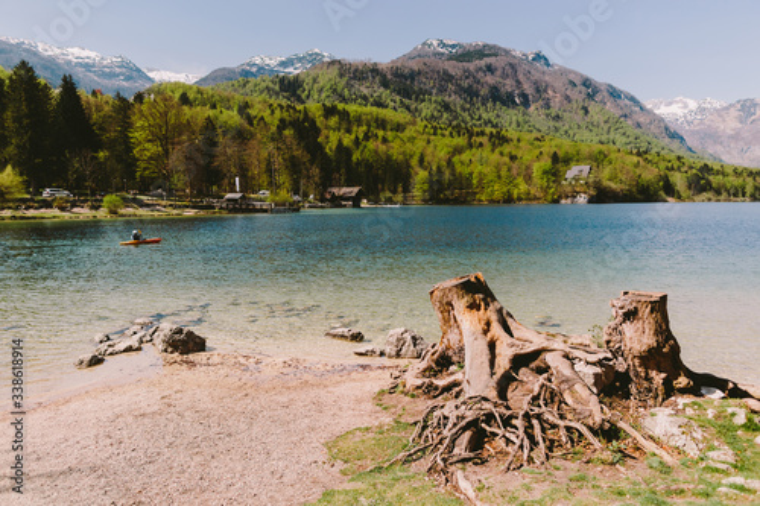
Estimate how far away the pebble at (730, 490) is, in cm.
574.2
